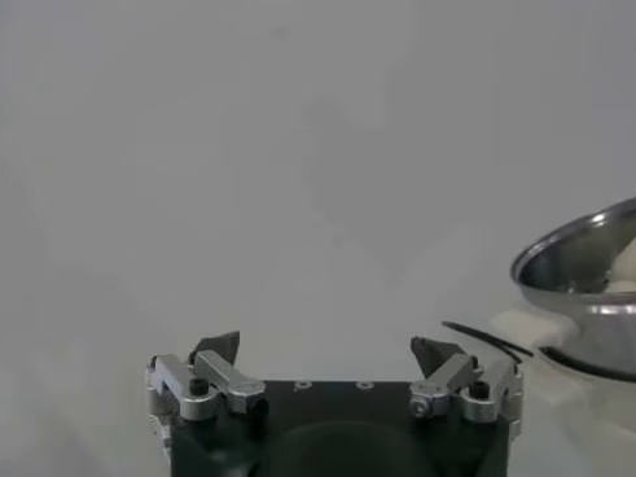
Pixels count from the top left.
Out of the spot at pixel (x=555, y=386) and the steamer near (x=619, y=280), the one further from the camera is the steamer near (x=619, y=280).
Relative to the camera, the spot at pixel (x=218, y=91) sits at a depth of 625 millimeters.
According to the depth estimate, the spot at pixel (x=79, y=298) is 625 millimeters from the camera.
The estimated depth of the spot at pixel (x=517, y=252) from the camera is 669 millimeters.
